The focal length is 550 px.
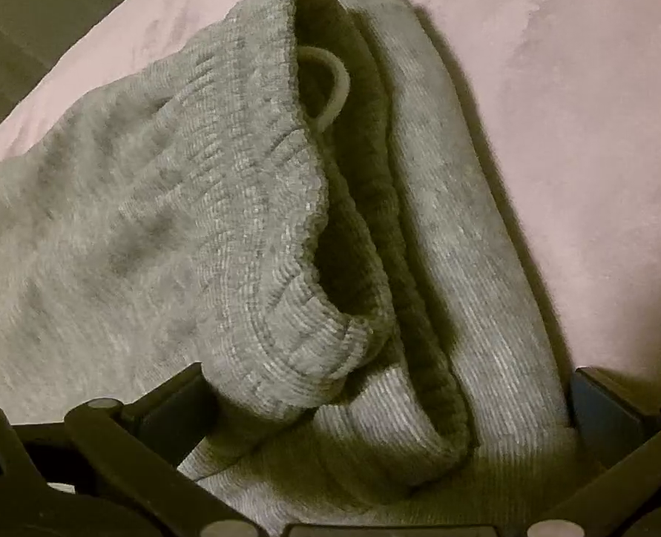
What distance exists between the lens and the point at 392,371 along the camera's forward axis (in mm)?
121

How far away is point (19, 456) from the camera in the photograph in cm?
7.2

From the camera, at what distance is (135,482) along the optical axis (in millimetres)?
72

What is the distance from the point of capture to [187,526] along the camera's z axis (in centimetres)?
6.2

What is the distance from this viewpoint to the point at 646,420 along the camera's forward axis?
0.286 ft

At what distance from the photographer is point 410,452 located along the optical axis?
0.12m

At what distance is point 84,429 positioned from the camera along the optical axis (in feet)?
0.28
